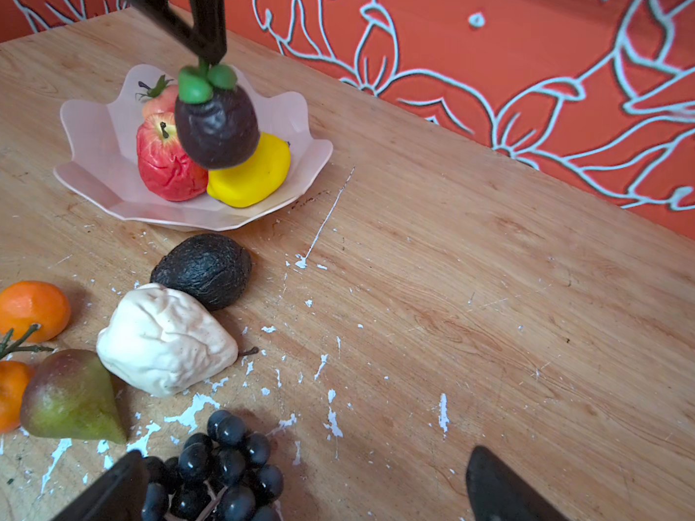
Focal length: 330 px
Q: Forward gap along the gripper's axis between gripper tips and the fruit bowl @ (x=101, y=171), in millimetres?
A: 260 mm.
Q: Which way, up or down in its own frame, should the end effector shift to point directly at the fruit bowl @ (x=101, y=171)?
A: You'd move up.
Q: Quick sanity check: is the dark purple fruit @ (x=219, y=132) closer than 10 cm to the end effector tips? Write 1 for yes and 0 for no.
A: 0
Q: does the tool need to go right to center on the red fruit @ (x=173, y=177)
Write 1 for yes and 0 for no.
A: 0
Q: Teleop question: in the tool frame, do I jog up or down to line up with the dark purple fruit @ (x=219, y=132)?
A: Shift up.
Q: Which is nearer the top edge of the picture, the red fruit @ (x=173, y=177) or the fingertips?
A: The red fruit @ (x=173, y=177) is nearer the top of the picture than the fingertips.
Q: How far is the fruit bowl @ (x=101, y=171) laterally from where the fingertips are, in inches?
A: Roughly 7.9 in to the left.
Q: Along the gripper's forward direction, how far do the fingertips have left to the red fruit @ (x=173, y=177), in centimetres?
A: Approx. 25.1 cm.
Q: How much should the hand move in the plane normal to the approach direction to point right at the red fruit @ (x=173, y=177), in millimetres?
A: Move 129 mm to the left and 28 mm up.
